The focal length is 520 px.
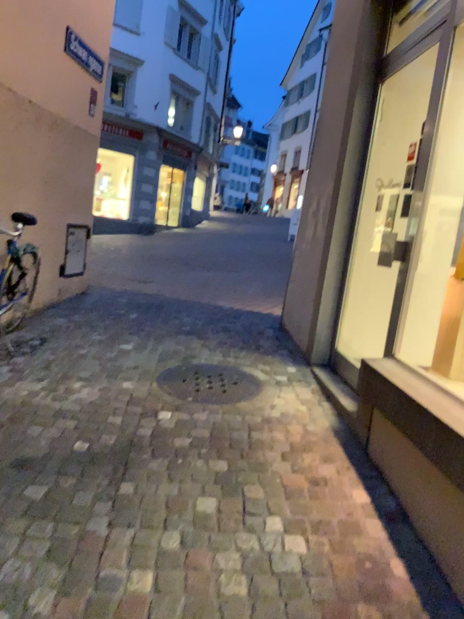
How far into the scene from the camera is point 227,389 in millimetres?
3447

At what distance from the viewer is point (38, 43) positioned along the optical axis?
4.01 metres

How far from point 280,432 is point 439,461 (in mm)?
1127

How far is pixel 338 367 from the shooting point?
3887 millimetres

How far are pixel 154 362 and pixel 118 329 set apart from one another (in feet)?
2.78

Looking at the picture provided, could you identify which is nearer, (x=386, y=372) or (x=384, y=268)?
(x=386, y=372)

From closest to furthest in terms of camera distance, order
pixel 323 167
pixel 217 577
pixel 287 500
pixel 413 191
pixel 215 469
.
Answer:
pixel 217 577, pixel 287 500, pixel 215 469, pixel 413 191, pixel 323 167

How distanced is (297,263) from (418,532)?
2.93 meters

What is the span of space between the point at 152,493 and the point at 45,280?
298 centimetres

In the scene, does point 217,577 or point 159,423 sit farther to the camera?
point 159,423

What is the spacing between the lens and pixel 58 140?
15.2 feet

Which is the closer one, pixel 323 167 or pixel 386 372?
pixel 386 372

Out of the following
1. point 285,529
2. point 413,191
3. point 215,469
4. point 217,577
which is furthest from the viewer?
point 413,191

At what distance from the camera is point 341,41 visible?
3.79 m

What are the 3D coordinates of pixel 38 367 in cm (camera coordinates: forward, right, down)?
(341, -127, 43)

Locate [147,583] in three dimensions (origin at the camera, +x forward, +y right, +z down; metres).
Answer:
(1.72, -0.28, 0.93)

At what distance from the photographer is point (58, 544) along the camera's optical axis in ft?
6.08

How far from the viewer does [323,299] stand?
391cm

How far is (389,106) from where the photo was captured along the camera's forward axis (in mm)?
3820

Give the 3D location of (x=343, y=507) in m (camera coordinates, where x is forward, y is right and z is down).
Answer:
(2.22, 0.48, 0.88)

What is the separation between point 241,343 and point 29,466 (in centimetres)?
241

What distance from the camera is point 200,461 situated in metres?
2.51

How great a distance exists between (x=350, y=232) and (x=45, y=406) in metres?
2.41
